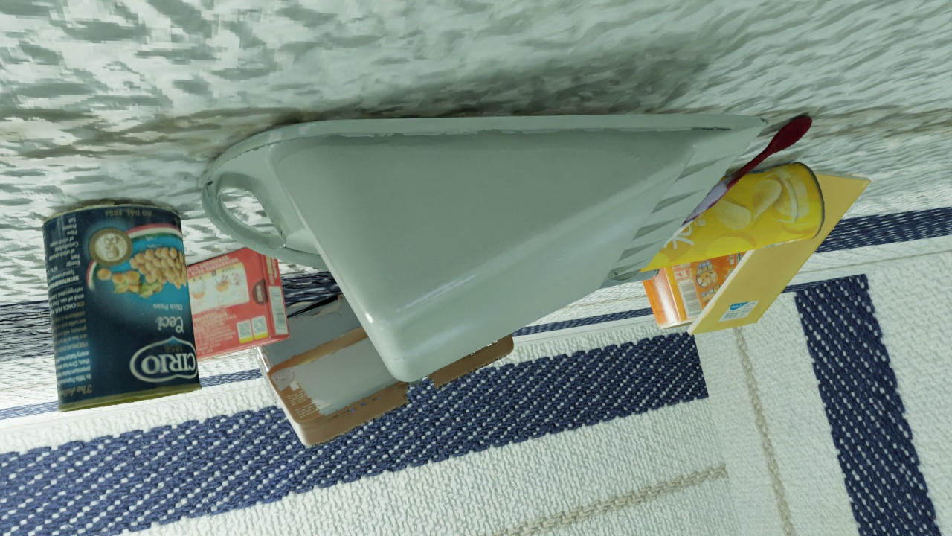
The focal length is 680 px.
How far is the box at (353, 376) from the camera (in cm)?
60.6
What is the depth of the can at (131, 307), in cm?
40.3
